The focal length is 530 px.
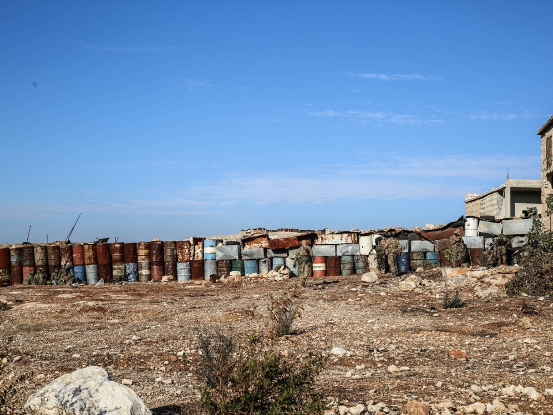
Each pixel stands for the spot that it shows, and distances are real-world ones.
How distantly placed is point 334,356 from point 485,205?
18516 millimetres

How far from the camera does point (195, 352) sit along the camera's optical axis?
23.6 feet

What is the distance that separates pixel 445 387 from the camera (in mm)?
5138

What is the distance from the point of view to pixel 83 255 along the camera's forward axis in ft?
63.7

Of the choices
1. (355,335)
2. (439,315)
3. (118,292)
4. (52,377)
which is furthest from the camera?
(118,292)

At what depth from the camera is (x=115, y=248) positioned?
19.4m

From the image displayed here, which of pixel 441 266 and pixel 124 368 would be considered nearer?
pixel 124 368

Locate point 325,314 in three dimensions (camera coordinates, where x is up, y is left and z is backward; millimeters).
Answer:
(-2033, -937, -10004)

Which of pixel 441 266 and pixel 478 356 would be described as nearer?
pixel 478 356

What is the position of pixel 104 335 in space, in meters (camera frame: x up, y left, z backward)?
(-2.10, 2.83, -8.78)

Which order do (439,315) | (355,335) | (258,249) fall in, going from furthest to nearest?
(258,249)
(439,315)
(355,335)

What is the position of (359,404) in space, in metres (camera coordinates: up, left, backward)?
(-1.76, -0.74, -4.69)

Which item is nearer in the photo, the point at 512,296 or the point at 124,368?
the point at 124,368

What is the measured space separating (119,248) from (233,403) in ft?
51.9

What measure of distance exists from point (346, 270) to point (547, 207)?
6664mm

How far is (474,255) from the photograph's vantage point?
1693 cm

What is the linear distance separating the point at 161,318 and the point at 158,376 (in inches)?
169

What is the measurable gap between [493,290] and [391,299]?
2206 mm

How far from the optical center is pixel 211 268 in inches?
757

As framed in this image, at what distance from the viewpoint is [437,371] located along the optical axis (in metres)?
5.82

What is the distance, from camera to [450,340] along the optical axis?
7402mm

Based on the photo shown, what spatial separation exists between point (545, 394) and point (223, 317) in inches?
254

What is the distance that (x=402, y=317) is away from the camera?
9551mm
